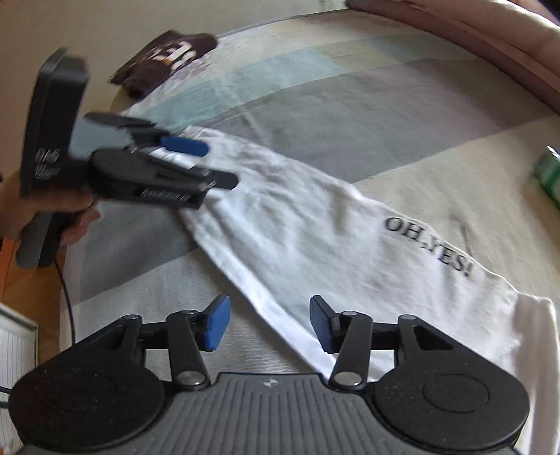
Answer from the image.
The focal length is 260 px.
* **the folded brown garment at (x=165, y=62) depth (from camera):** 539mm
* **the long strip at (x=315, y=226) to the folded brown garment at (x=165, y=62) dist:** 613mm
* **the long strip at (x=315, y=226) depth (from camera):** 234mm
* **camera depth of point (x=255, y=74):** 459mm
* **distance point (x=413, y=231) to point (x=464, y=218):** 62mm
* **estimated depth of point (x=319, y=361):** 171mm
